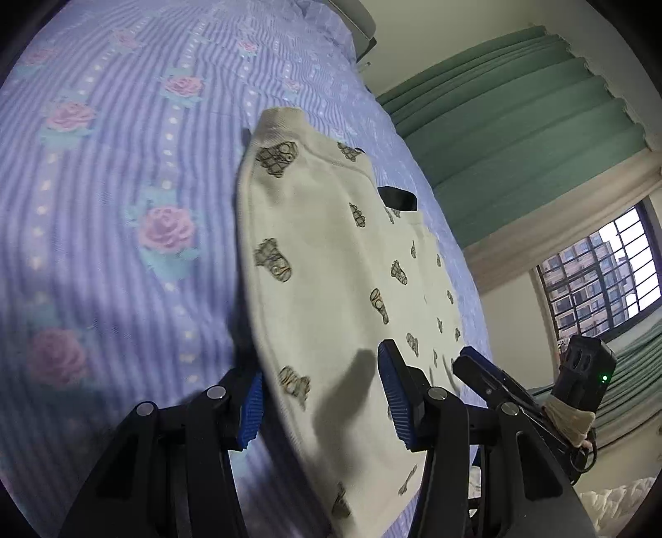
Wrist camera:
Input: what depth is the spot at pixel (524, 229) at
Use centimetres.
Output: 122.7
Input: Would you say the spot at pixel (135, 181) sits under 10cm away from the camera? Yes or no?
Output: yes
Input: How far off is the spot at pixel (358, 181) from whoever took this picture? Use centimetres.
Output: 15.8
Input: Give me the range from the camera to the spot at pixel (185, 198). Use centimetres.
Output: 8.0
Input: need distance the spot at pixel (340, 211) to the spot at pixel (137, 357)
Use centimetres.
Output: 11.3
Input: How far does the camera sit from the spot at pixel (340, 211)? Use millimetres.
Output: 131
